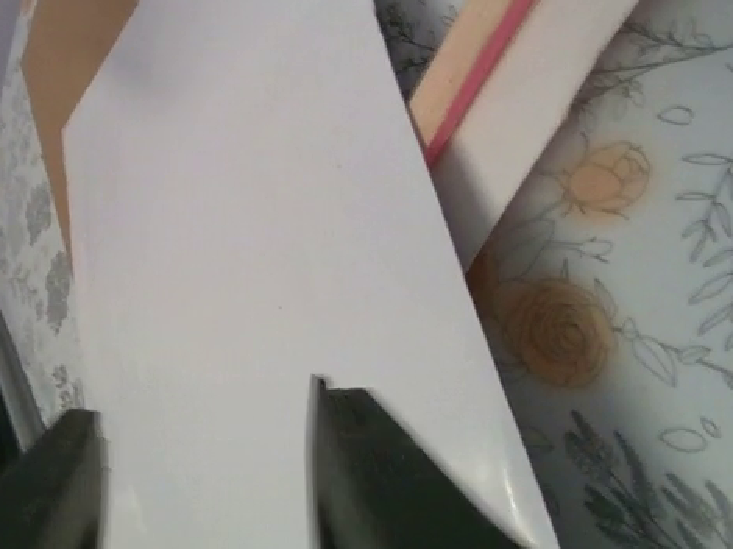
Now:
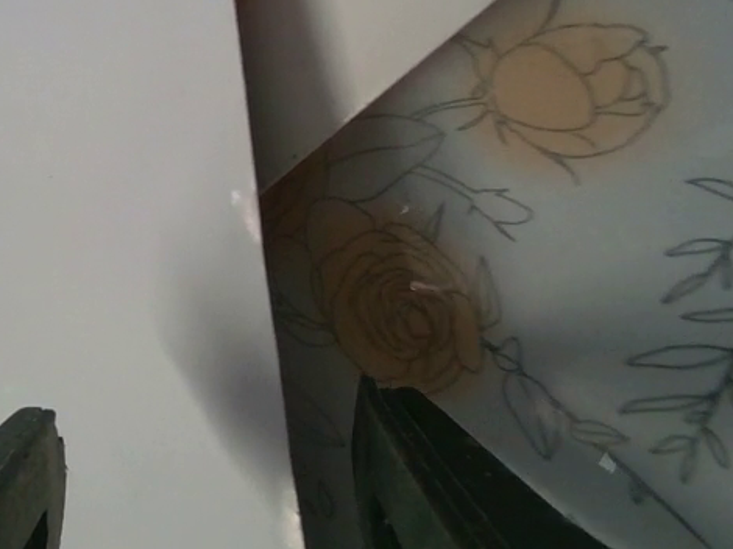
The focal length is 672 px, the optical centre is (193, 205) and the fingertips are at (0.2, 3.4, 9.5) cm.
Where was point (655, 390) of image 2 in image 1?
[710, 312]
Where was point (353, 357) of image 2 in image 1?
[541, 377]
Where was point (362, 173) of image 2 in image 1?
[517, 260]
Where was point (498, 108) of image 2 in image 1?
[577, 199]
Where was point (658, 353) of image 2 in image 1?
[701, 290]
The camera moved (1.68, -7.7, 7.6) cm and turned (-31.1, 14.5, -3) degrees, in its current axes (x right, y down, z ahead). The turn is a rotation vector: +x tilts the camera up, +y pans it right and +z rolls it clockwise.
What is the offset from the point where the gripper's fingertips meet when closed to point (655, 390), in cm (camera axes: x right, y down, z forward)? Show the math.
Same point in image 1: (710, 312)
Lens distortion: small
Without the rotation = (710, 312) rotated by (31.1, -14.5, 3) degrees = (499, -36)
Disparity in y = -36 - 390 = -426 px
Pixels from centre = -36 - 205 = -241 px
Depth = (focal length · move down - pixels from centre · move ahead) / disparity = (672 · (-7.7) - (-241) · 7.6) / (-426) = (-5174.4 - (-1831.6)) / (-426) = -3342.8 / (-426) = 7.8 cm
Right of the camera = (x - centre x) · depth / focal length = (655 - 193) · 7.8 / 672 = 5.4 cm
Down from the camera = (y - centre y) · depth / focal length = (390 - 205) · 7.8 / 672 = 2.1 cm
Offset = (right, down, depth) - fingertips = (5.4, 2.1, 7.8) - (0.2, 3.4, 9.5) = (5.2, -1.3, -1.7) cm
Between the fingers? no
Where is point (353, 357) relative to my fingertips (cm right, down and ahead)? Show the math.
Same point in image 1: (541, 377)
Lens distortion: small
Without the rotation = (541, 377) rotated by (31.1, -14.5, 3) degrees = (346, 15)
Disparity in y = 15 - 357 = -342 px
Pixels from centre = 15 - 205 = -190 px
Depth = (focal length · move down - pixels from centre · move ahead) / disparity = (672 · (-7.7) - (-190) · 7.6) / (-342) = (-5174.4 - (-1444)) / (-342) = -3730.4 / (-342) = 10.9 cm
Right of the camera = (x - centre x) · depth / focal length = (353 - 193) · 10.9 / 672 = 2.6 cm
Down from the camera = (y - centre y) · depth / focal length = (357 - 205) · 10.9 / 672 = 2.5 cm
Offset = (right, down, depth) - fingertips = (2.6, 2.5, 10.9) - (0.2, 3.4, 9.5) = (2.4, -0.9, 1.4) cm
Between the fingers? no
